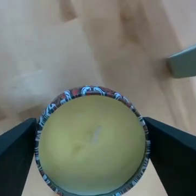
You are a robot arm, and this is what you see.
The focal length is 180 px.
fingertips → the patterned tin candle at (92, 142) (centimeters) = 1.4
